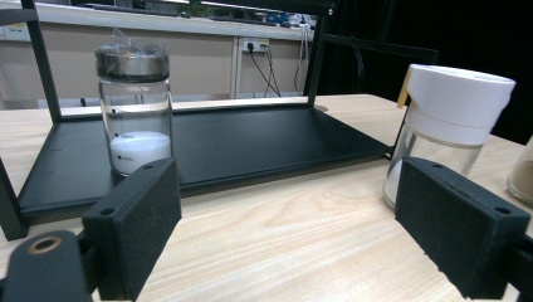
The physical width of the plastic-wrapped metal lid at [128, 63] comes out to 2.7 centimeters.
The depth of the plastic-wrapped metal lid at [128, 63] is 20.5 centimeters.
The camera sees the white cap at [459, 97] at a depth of 19.2 centimeters.
